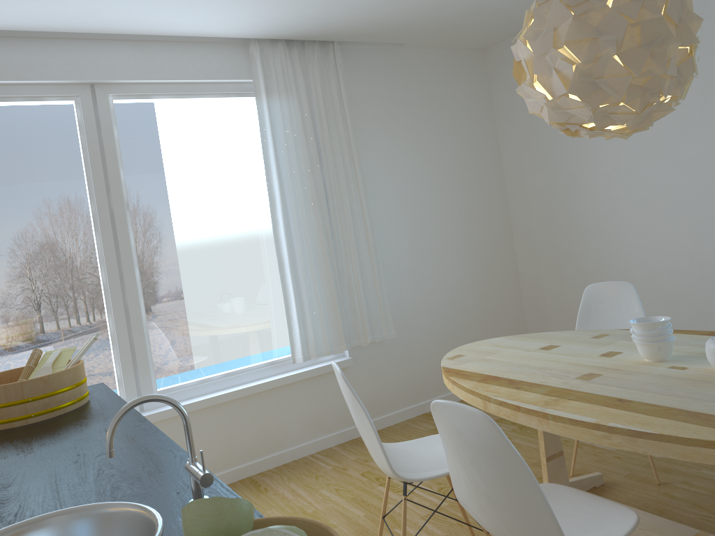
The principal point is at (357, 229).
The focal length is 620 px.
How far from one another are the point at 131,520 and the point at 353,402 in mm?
1199

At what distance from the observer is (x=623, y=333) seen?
115 inches

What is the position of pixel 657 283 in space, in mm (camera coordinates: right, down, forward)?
(1974, 360, 4067)

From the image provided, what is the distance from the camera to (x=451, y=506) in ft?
9.85

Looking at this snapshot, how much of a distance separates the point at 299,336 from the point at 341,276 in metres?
0.49

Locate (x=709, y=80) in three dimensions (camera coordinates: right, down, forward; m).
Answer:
(2.06, -0.87, 3.62)

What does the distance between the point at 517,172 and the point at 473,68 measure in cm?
93

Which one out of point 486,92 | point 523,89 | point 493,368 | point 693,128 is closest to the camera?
point 523,89

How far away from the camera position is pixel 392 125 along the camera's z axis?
15.0ft

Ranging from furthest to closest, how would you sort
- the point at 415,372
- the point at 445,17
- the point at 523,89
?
1. the point at 415,372
2. the point at 445,17
3. the point at 523,89

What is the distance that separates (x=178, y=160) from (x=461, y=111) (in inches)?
89.8

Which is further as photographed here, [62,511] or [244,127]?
[244,127]

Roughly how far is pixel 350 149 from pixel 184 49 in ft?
4.13

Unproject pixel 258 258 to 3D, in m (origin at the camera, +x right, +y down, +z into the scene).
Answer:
(-0.65, 0.19, 4.04)

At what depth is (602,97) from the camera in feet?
6.73

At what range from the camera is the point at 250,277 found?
13.1 feet

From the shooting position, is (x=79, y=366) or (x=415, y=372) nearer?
(x=79, y=366)

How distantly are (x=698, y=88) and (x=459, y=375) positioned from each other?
2407 millimetres

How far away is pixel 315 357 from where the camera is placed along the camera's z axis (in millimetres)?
3953

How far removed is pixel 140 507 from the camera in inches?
45.2

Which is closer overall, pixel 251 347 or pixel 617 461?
pixel 617 461

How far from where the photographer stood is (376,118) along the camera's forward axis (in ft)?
14.7

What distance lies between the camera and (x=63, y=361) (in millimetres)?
2256
